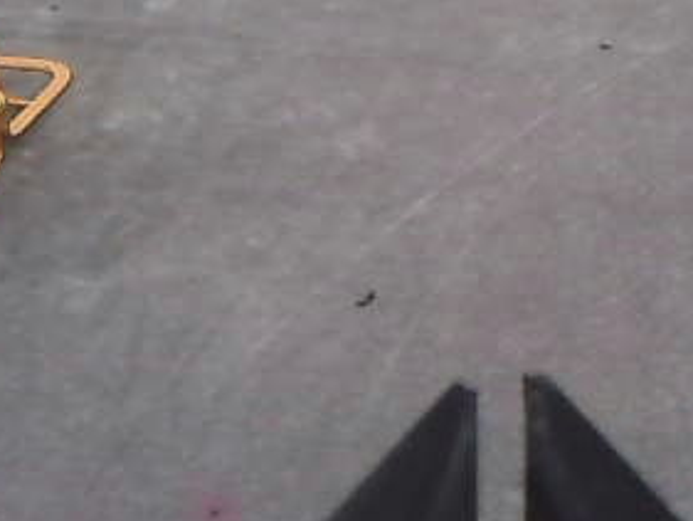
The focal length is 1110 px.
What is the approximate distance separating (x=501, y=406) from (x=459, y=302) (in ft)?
0.134

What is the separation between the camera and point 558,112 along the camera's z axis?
0.394 metres

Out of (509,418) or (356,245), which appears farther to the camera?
(356,245)

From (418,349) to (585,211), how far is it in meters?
0.082

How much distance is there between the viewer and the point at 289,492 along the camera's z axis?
0.877ft

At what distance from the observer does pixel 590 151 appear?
37.5 cm

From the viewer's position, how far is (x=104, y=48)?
43.8cm

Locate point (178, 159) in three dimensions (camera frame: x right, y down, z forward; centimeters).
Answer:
(-5.5, -3.4, 37.7)

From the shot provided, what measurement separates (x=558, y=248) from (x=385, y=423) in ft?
0.283

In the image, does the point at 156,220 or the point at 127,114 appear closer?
the point at 156,220

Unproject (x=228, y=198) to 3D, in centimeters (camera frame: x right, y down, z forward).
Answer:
(-3.7, -2.0, 35.8)

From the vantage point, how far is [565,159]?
0.371 m

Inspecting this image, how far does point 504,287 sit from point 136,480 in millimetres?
112

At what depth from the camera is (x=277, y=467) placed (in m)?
0.273

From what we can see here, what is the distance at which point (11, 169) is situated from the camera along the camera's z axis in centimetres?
37.5

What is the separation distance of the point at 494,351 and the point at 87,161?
15.6 cm

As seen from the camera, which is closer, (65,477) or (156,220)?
(65,477)

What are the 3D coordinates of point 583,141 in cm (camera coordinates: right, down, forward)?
(8.2, -4.1, 37.9)

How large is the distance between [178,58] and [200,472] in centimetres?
20.5

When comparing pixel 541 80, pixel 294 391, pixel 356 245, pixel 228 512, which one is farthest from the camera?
pixel 541 80

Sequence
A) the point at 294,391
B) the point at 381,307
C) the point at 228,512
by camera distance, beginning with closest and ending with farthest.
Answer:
1. the point at 228,512
2. the point at 294,391
3. the point at 381,307

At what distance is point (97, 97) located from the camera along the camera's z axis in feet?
1.341

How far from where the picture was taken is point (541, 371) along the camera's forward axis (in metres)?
0.293
